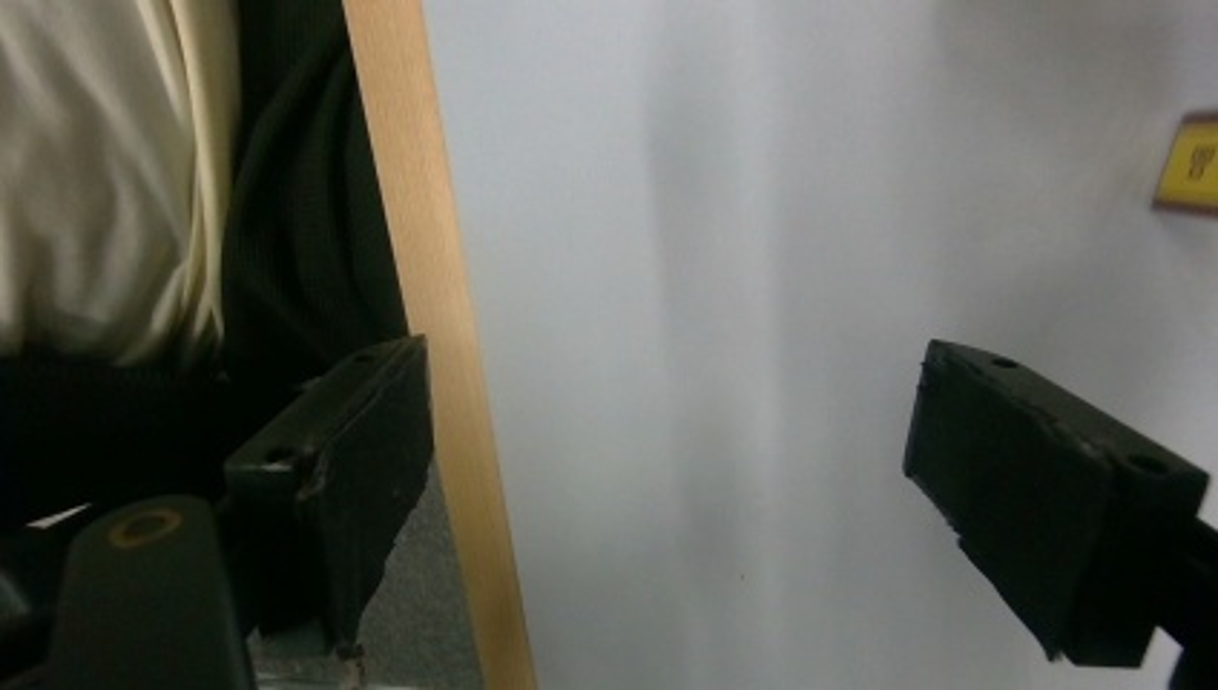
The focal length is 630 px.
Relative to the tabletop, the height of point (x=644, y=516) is 0 centimetres.
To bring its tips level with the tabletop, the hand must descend 8 centimetres.
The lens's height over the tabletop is 18 centimetres.
